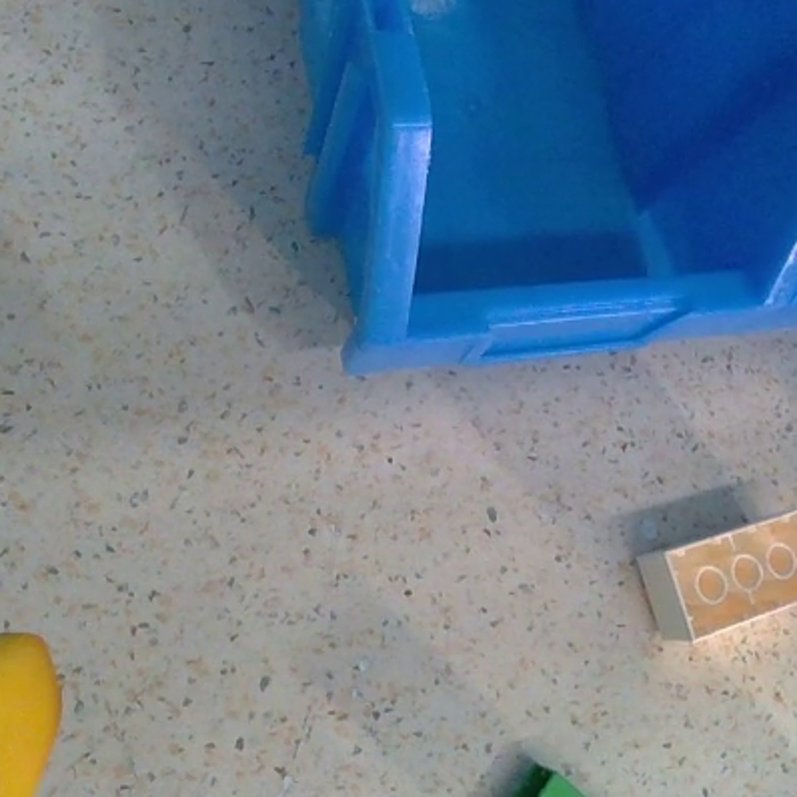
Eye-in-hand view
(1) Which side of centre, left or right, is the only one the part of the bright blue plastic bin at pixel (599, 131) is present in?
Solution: Right
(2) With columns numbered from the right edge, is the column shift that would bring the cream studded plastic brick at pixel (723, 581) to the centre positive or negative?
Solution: Positive
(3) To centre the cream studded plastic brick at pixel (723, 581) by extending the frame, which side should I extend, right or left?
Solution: Right
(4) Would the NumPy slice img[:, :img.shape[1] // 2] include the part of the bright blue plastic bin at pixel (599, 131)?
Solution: No
